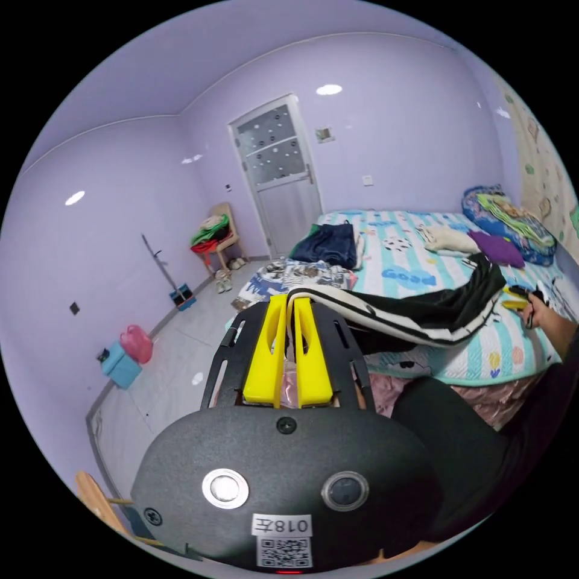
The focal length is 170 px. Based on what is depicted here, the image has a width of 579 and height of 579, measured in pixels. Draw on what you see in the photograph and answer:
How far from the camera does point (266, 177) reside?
6.623 feet

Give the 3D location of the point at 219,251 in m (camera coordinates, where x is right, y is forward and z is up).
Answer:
(-1.078, 2.385, 0.646)

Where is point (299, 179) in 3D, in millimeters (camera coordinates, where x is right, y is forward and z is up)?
(105, 1883, 1462)

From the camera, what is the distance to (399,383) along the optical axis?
0.44m

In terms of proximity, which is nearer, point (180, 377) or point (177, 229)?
point (180, 377)

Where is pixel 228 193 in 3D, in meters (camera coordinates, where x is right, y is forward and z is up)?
(-1.001, 2.339, 1.614)

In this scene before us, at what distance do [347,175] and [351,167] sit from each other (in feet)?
0.34

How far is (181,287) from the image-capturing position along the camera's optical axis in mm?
2253

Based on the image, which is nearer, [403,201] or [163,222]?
[403,201]

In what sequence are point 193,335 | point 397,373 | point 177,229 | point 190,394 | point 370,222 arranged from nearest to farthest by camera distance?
point 397,373
point 190,394
point 370,222
point 193,335
point 177,229

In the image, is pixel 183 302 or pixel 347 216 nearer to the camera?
pixel 347 216

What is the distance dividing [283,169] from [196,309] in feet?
7.48

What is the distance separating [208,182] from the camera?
91.63 inches

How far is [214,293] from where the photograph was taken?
2453mm

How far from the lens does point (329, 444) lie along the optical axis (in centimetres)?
4.1

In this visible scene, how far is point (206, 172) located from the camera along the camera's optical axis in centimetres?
221.4

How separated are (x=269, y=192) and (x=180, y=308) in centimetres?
218.1

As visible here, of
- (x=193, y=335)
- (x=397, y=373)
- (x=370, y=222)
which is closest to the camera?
(x=397, y=373)

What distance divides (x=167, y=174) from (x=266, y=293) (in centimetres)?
278.5

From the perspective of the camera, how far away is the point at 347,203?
184.4 cm

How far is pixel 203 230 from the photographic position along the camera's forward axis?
233.1 cm

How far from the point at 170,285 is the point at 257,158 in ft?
7.33

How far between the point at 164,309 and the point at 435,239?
3.19m
